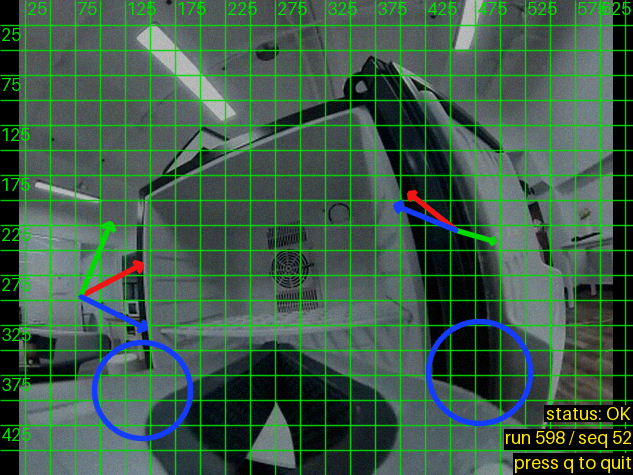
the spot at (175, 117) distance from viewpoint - 186.9 cm
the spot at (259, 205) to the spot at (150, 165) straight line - 328.8 cm
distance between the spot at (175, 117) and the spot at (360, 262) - 271.1 cm
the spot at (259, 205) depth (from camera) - 38.7 cm
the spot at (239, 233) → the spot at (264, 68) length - 228.9 cm
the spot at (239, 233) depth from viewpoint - 45.2 cm
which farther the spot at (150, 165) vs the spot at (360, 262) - The spot at (150, 165)
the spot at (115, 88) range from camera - 119.4 cm
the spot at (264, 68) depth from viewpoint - 180.3 cm
